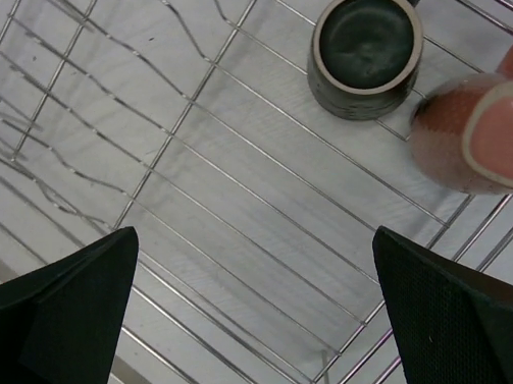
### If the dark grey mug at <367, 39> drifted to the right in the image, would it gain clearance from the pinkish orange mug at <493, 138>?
no

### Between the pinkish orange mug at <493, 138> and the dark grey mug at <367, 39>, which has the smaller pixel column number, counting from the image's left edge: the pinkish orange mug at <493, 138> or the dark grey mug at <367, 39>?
the dark grey mug

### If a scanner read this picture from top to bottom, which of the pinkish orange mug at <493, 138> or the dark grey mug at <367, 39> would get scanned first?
the dark grey mug

